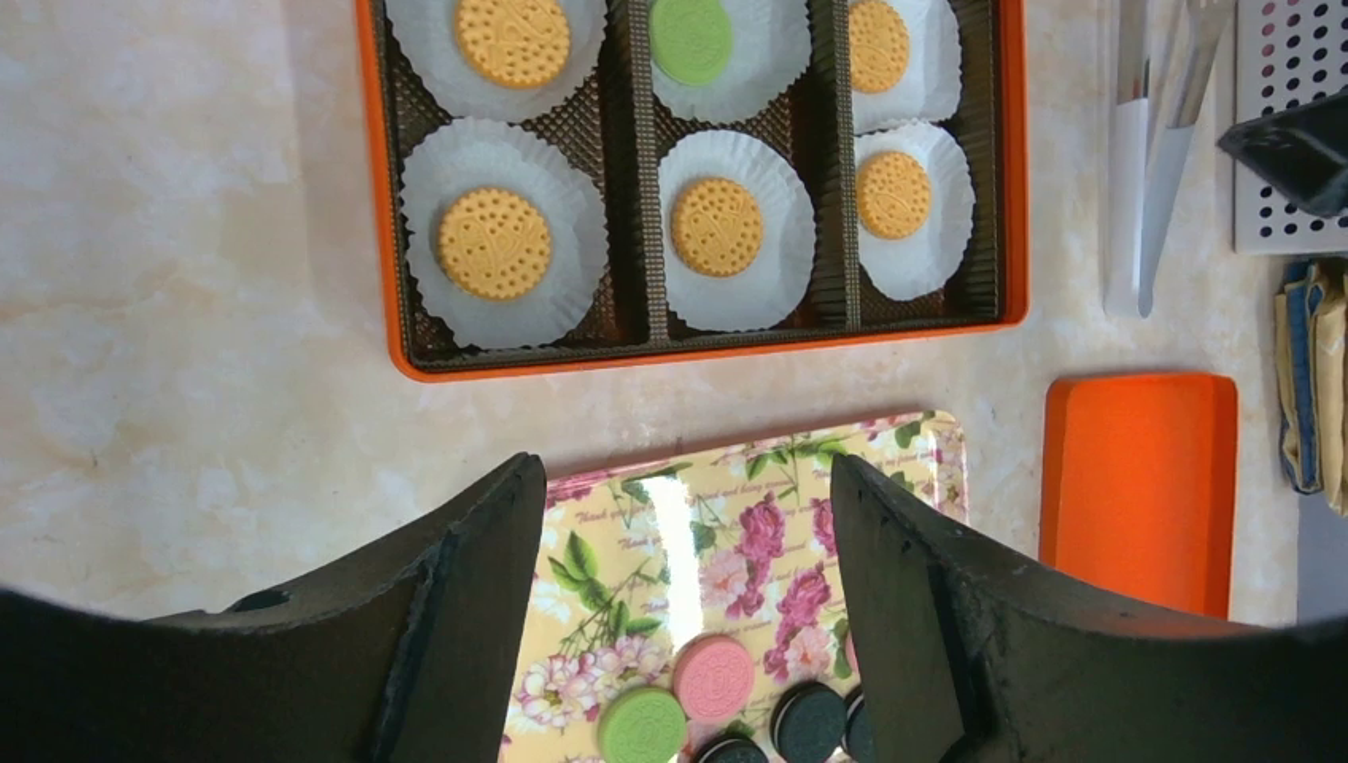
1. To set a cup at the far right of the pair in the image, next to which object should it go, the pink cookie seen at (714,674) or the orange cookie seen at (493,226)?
the pink cookie
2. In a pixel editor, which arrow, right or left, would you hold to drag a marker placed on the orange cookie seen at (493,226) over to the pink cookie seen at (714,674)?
right
